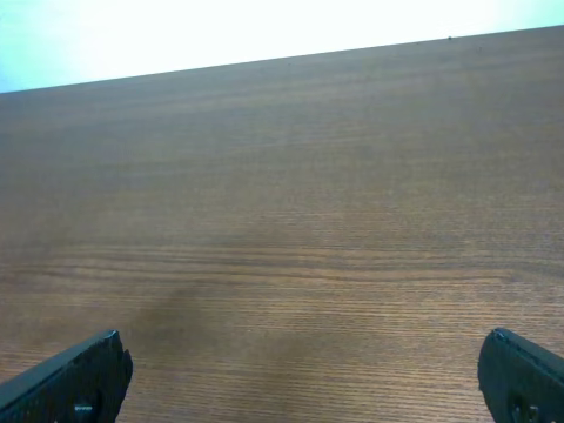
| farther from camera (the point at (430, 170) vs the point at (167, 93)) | point at (167, 93) |
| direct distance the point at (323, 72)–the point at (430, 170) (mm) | 259 |
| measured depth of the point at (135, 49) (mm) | 623 |
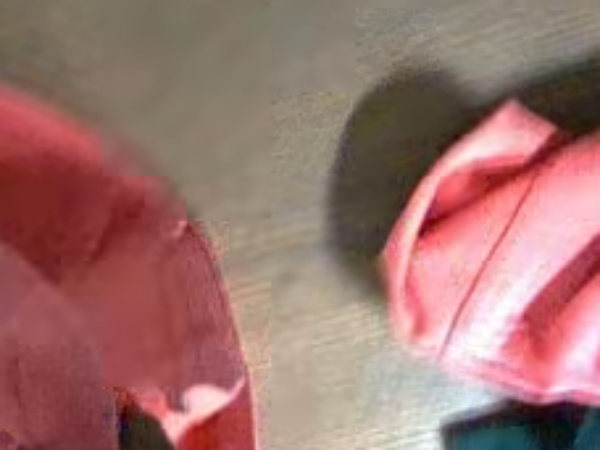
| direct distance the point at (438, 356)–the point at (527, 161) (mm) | 78 |
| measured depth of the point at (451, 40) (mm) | 358 |
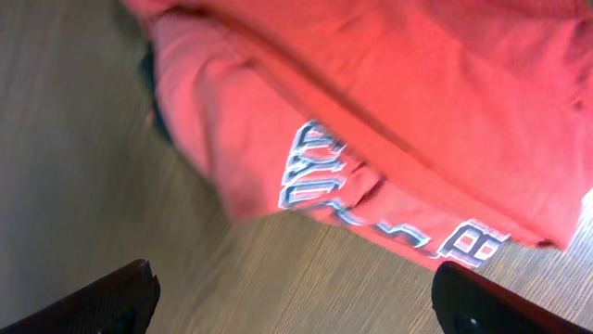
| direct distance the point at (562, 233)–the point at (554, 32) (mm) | 151 |
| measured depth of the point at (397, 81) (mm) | 219 |
